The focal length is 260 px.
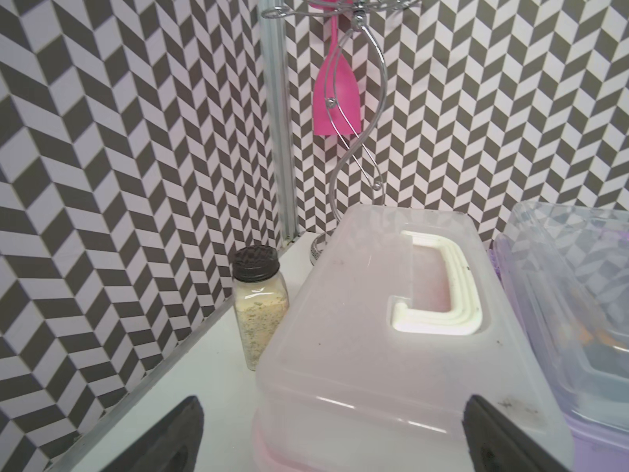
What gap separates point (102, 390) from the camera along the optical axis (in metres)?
0.293

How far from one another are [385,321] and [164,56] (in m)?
0.357

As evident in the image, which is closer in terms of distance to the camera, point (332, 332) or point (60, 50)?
point (332, 332)

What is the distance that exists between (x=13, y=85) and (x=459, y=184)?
55.9 cm

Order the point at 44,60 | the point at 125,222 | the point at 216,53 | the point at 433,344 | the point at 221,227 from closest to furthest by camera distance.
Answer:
1. the point at 433,344
2. the point at 44,60
3. the point at 125,222
4. the point at 216,53
5. the point at 221,227

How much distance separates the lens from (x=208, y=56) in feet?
1.194

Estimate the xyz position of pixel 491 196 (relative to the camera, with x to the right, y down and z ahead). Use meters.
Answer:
(0.312, -0.064, 0.469)

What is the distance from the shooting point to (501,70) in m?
0.404

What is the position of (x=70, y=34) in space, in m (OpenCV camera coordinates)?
(-0.206, -0.158, 0.226)

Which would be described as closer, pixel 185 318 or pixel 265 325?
pixel 265 325

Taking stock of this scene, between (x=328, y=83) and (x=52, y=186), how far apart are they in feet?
1.248

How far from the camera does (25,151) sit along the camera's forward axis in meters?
0.209

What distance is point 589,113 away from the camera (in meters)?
0.391

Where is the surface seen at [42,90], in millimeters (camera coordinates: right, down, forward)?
(-219, -109, 214)

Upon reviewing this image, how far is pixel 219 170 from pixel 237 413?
1.038ft

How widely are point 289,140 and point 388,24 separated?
24.0 cm

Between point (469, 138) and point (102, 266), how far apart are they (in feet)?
1.784

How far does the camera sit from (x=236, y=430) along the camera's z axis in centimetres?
26.1

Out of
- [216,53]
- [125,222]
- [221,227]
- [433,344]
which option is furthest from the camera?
[221,227]

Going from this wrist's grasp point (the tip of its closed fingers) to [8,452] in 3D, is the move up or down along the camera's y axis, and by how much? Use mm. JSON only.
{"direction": "down", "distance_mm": 126}

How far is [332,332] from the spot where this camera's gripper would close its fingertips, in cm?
10.1

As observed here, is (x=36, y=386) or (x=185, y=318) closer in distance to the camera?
(x=36, y=386)

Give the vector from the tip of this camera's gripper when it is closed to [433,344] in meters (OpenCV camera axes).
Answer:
(0.082, 0.016, 0.086)

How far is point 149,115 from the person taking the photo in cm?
30.2

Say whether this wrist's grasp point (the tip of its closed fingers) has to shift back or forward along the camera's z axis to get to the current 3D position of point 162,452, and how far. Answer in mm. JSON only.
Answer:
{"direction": "back", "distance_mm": 21}

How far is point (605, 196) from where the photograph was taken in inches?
16.61

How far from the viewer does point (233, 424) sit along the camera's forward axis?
0.267 metres
